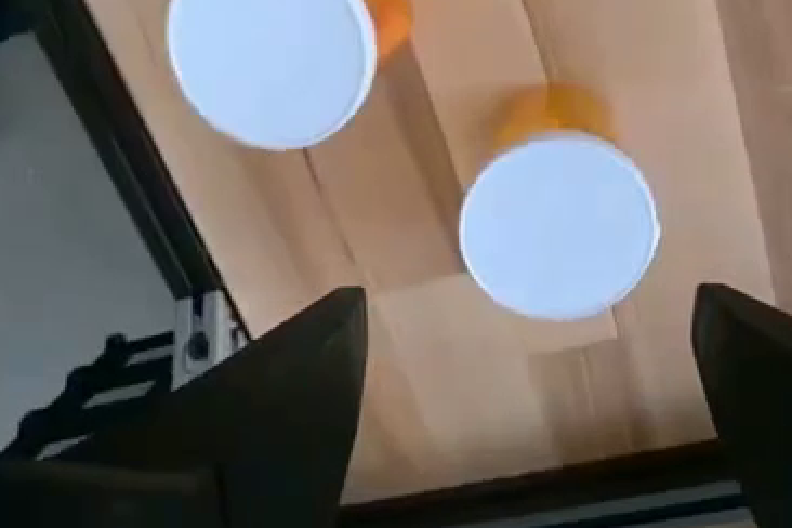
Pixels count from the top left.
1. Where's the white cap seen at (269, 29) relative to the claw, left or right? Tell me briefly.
Confirmed: left.
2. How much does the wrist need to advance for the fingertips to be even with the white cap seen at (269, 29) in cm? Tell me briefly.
The white cap seen at (269, 29) is 6.1 centimetres ahead.
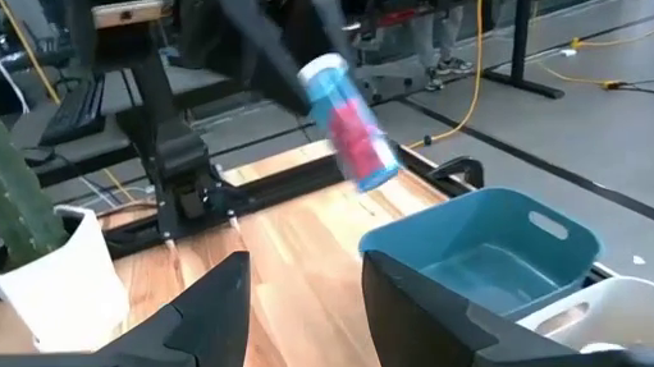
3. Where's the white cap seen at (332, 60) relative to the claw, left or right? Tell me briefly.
Confirmed: right.
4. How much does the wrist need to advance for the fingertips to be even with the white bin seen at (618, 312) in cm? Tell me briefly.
The white bin seen at (618, 312) is 19.6 centimetres ahead.
